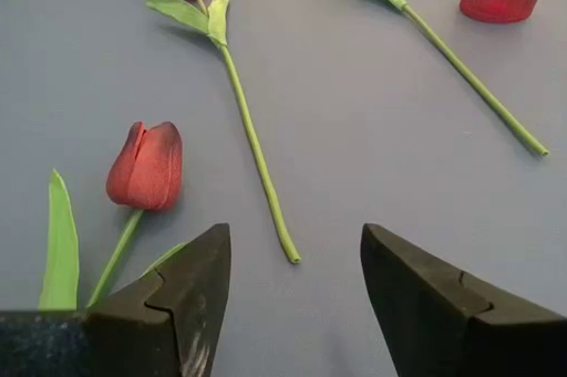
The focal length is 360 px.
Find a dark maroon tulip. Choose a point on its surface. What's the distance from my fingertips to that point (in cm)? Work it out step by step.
Where the fingertips would meet: at (299, 240), depth ≈ 10.9 cm
Dark maroon tulip: at (146, 166), depth ≈ 17.0 cm
Ahead = object depth − fingertip depth = 17.0 − 10.9 = 6.1 cm
Right of the fingertips ≈ -6.7 cm
Down from the fingertips ≈ -2.5 cm
Total distance = √(ahead² + right² + down²) = √(6.1² + (-6.7)² + (-2.5)²) = 9.4 cm
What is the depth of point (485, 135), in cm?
19.7
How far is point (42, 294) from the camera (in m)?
0.156
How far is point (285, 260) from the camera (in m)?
0.163
